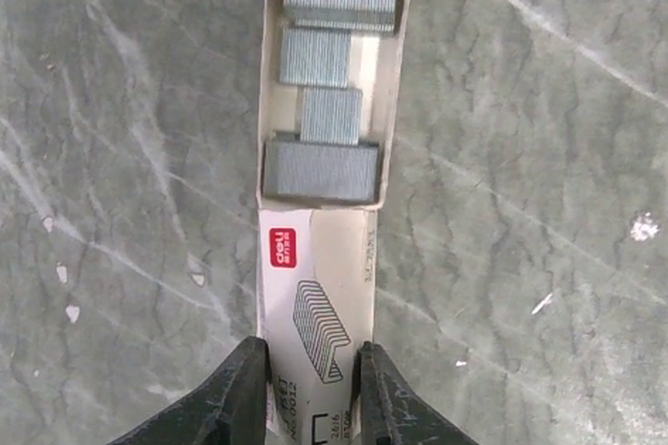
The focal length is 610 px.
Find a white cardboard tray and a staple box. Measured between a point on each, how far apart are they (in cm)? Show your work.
White cardboard tray: pixel (378, 71), depth ~ 13.6 cm
Staple box: pixel (317, 298), depth ~ 13.4 cm
Offset across the image ~ 5.2 cm
Depth offset = 13.6 - 13.4 = 0.2 cm
Total distance = sqrt(offset across the image**2 + depth offset**2) = sqrt(5.2**2 + 0.2**2) = 5.2 cm
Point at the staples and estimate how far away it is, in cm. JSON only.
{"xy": [321, 170], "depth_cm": 13.7}
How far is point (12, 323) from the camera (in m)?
0.163
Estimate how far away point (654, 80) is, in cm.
14.3
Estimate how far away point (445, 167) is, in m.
0.149
